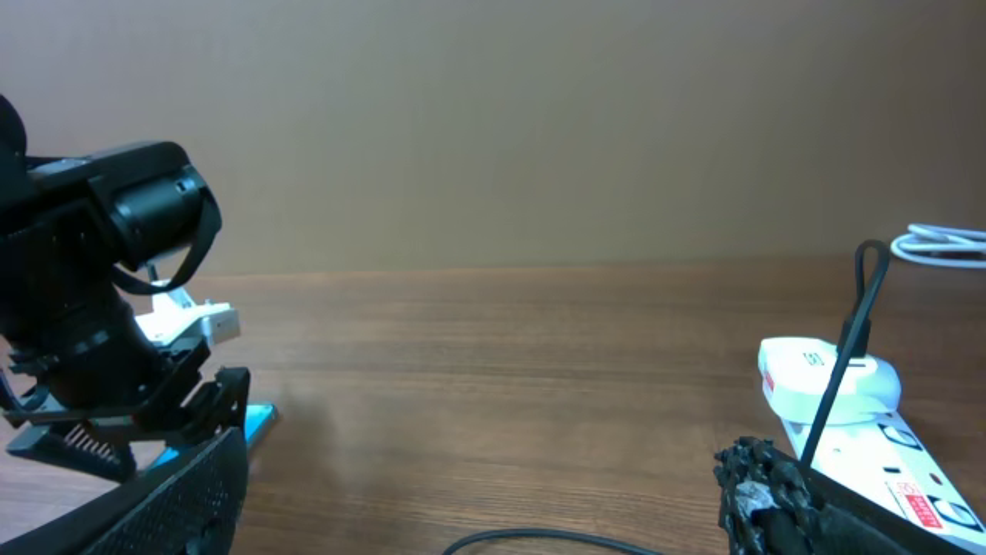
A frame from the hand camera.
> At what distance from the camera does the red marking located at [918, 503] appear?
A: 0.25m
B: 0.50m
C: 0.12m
A
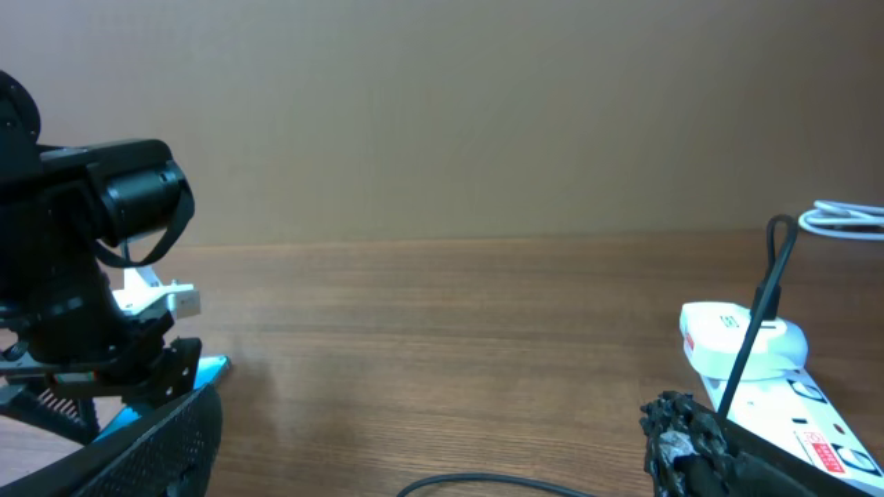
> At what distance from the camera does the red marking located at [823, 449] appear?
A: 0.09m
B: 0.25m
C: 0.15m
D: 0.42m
B
